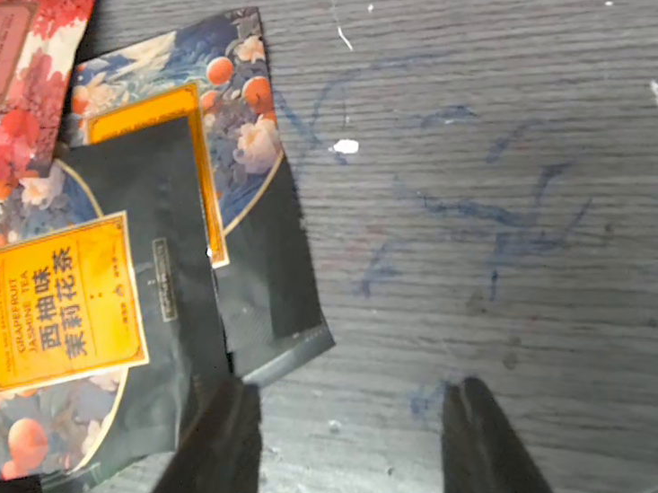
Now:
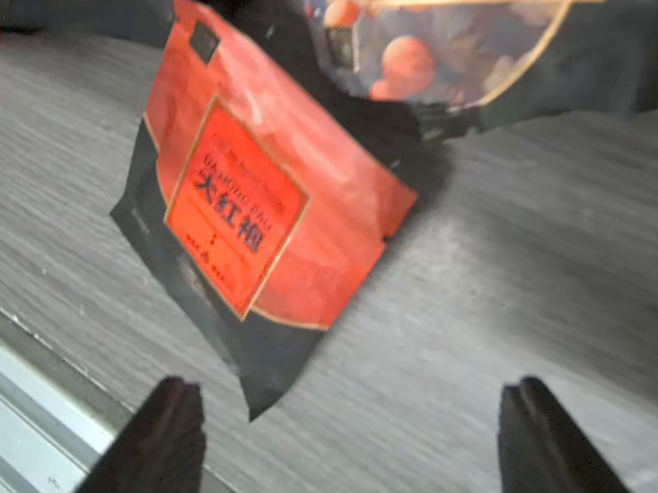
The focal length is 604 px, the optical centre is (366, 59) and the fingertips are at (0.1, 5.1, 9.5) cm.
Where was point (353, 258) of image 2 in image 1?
out of view
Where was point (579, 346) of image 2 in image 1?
out of view
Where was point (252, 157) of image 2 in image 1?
out of view
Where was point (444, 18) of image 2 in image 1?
[47, 397]
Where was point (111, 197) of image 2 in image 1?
out of view
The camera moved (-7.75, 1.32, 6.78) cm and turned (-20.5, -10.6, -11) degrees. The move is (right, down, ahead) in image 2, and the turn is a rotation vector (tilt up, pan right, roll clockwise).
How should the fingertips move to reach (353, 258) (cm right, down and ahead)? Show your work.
In image 1: out of view, so can't triangulate
Estimated depth ≈ 13.9 cm
Right of the camera ≈ -0.3 cm
Down from the camera ≈ 4.3 cm
Offset = (right, down, depth) - fingertips = (-0.3, 4.3, 13.9) - (0.1, 5.1, 9.5) = (-0.4, -0.8, 4.4) cm
Between the fingers? no
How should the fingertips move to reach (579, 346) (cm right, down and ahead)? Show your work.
In image 1: out of view, so can't triangulate
Estimated depth ≈ 13.3 cm
Right of the camera ≈ 4.7 cm
Down from the camera ≈ 5.9 cm
Offset = (right, down, depth) - fingertips = (4.7, 5.9, 13.3) - (0.1, 5.1, 9.5) = (4.6, 0.8, 3.8) cm
Between the fingers? no
